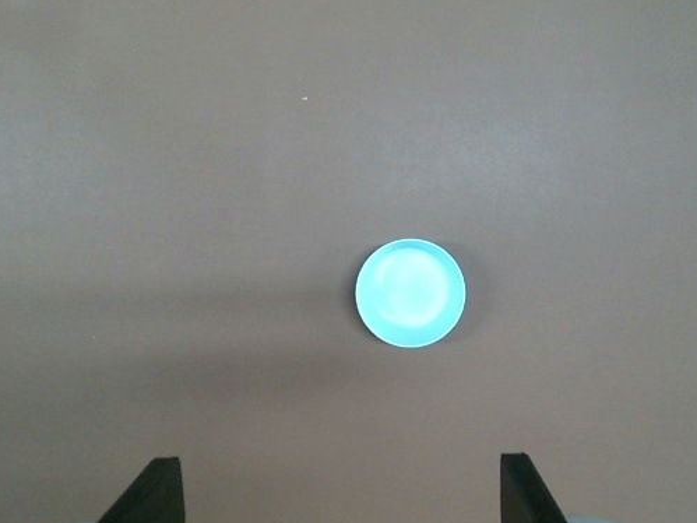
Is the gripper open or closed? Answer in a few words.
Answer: Open, fingers wide apart
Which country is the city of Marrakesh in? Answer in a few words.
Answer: Morocco
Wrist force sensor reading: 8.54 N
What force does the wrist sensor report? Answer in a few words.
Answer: 8.54 N
Give me the depth of the spot at 496,473. I need it in m. Answer in JSON.
Answer: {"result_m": 0.643}
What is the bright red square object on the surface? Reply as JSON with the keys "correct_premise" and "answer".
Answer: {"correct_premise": false, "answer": "The object in the middle is round and light blue, not red and square."}
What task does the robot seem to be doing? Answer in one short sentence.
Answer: It seems to be getting ready to pick up the round light blue object.
So how far away from us is the spot at 578,115 in this picture (m)? Answer in JSON.
Answer: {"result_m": 0.596}
Give me the depth of the blue bowl located at 409,292. I need it in m. Answer in JSON.
Answer: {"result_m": 0.624}
